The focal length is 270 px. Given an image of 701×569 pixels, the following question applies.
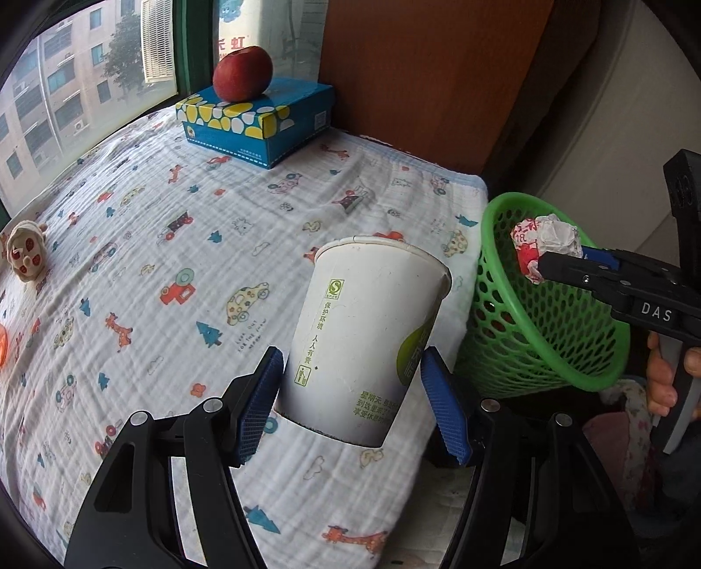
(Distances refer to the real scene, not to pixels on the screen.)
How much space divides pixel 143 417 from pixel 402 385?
9.7 centimetres

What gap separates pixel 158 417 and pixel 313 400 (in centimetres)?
17.6

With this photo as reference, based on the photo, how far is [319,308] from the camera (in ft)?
0.361

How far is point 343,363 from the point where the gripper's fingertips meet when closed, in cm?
3.5

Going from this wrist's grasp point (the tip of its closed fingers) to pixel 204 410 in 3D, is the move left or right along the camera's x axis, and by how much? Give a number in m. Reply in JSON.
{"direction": "left", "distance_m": 0.046}

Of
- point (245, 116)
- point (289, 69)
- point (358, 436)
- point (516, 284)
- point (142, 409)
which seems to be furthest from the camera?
point (289, 69)

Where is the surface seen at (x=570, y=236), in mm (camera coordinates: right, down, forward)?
(144, -31, 135)

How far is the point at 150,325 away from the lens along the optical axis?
0.202 meters

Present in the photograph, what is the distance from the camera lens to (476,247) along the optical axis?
29.3cm

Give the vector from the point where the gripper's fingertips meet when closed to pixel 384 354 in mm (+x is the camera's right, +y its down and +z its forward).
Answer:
(12, -8, -33)

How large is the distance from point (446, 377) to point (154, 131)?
65.0 centimetres

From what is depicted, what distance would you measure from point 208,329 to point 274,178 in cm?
21.5

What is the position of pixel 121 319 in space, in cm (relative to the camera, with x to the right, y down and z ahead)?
(-23.5, 3.7, 19.7)

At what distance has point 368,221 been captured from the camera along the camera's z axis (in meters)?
0.298

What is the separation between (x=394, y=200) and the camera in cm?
32.2

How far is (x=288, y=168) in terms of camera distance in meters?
0.341

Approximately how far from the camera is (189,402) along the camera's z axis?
0.175m

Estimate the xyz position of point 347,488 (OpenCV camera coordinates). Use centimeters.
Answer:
(-0.4, 15.0, 15.5)

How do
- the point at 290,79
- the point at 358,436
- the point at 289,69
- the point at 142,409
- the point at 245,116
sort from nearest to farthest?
the point at 358,436 < the point at 142,409 < the point at 245,116 < the point at 290,79 < the point at 289,69

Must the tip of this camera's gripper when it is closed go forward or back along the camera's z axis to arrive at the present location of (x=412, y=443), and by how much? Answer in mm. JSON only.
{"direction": "forward", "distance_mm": 47}

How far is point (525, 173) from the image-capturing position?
639 mm

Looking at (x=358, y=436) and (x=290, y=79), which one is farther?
(x=290, y=79)

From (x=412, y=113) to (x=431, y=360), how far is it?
378 mm

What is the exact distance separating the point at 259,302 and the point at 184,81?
2.344 ft

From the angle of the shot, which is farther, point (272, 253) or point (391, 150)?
point (391, 150)

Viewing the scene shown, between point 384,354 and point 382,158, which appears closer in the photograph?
point 384,354

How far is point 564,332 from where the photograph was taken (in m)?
0.334
